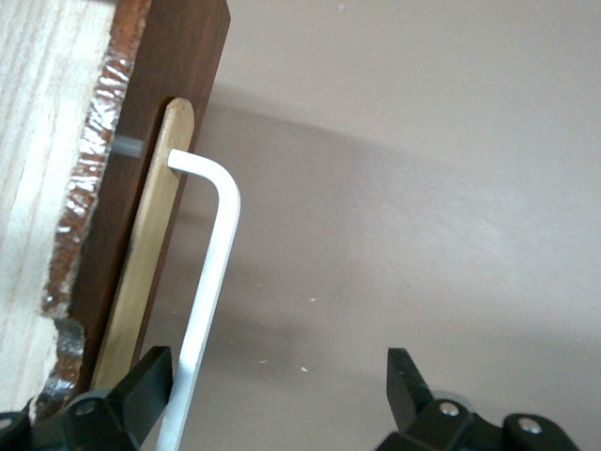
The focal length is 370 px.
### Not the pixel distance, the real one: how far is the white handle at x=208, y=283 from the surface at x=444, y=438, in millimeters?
About 92 millimeters.

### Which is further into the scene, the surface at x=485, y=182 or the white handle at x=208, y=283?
The surface at x=485, y=182.

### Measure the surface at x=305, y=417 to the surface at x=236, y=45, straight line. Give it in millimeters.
About 302 millimeters.

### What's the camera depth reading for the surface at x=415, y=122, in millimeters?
About 290 millimeters.

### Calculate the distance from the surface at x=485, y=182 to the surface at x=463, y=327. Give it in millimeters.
About 115 millimeters.

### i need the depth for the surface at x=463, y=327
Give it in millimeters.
About 283 millimeters.

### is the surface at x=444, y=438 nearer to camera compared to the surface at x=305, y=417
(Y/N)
Y.

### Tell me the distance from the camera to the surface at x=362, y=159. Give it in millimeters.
About 289 millimeters.

